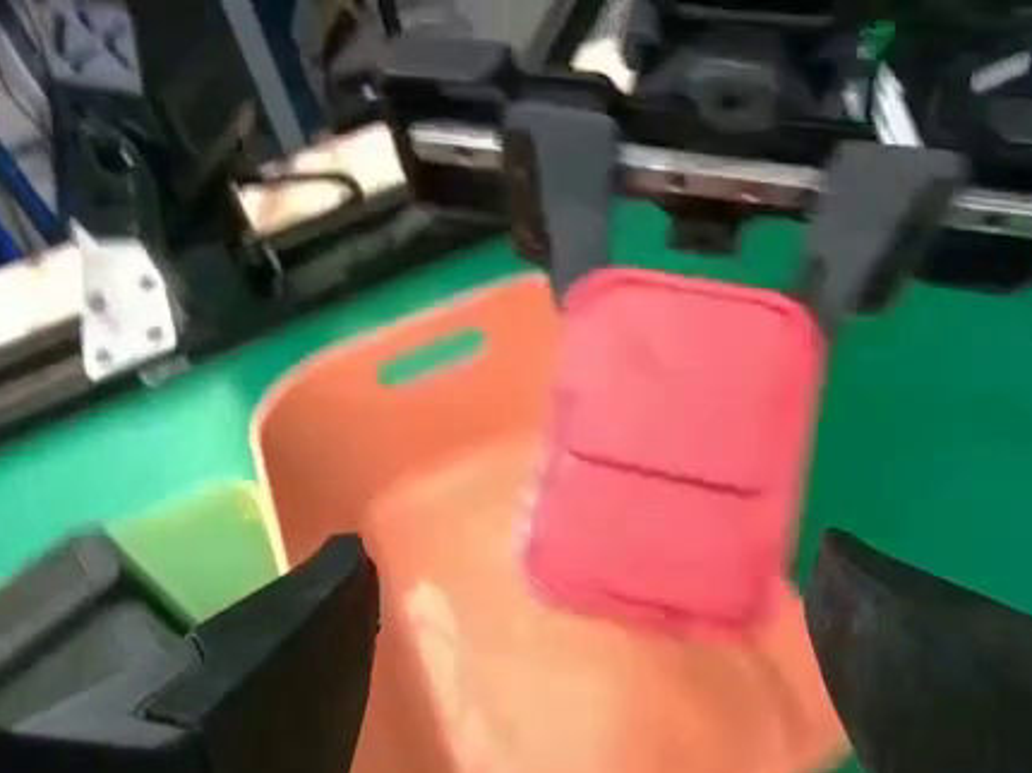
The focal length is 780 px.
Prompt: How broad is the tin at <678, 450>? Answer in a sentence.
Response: From the image, the width of the tin at <678, 450> is estimated at 2 inches.

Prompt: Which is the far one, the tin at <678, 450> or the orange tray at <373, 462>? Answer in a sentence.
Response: Between the orange tray at <373, 462> and the tin at <678, 450>, the one that lies farther from the camera is the orange tray.

